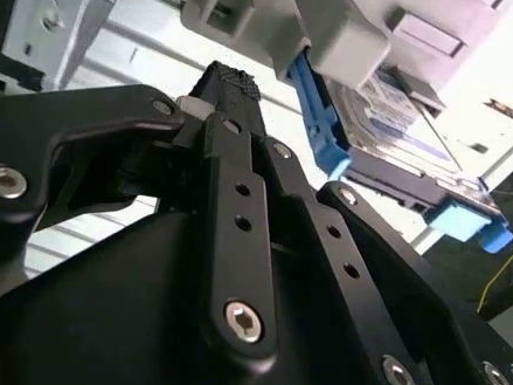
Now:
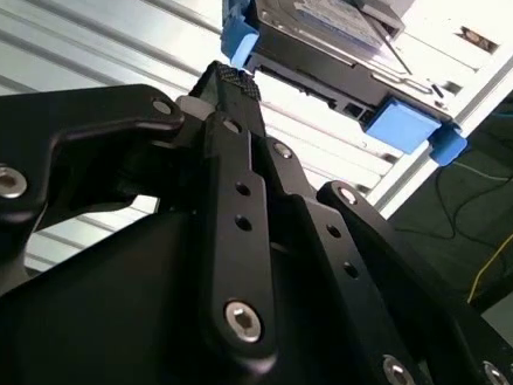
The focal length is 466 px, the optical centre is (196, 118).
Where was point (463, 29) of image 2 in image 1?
[492, 100]
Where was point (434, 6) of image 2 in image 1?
[467, 82]
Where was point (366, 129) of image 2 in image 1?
[428, 222]
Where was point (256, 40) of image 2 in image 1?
[348, 162]
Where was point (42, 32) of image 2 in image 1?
hidden
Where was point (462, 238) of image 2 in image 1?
[468, 249]
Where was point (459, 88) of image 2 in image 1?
[486, 149]
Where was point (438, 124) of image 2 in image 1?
[489, 220]
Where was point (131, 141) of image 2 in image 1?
on the gripper
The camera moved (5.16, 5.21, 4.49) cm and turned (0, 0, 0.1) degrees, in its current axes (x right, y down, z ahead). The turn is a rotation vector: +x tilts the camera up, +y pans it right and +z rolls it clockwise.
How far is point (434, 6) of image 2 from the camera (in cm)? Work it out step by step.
In image 1: (467, 82)
Lens distortion: small
Corrected for the turn = (467, 82) rotated by (0, 0, -0.1) degrees = (467, 82)
Shift in y = 82 − 6 = 76 px
Pixels from centre = 82 − 118 = -36 px
Depth = (focal length × move down − pixels from centre × move ahead) / shift = (466 × 5.21 − (-36) × 4.49) / 76 = (2427.86 − (-161.64)) / 76 = 2589.5 / 76 = 34.1 cm
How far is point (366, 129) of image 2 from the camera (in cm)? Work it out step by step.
In image 1: (428, 222)
Lens distortion: small
Corrected for the turn = (428, 222) rotated by (0, 0, -0.1) degrees = (428, 222)
Shift in y = 222 − 129 = 93 px
Pixels from centre = 222 − 118 = 104 px
Depth = (focal length × move down − pixels from centre × move ahead) / shift = (466 × 5.21 − 104 × 4.49) / 93 = (2427.86 − 466.96) / 93 = 1960.9 / 93 = 21.1 cm
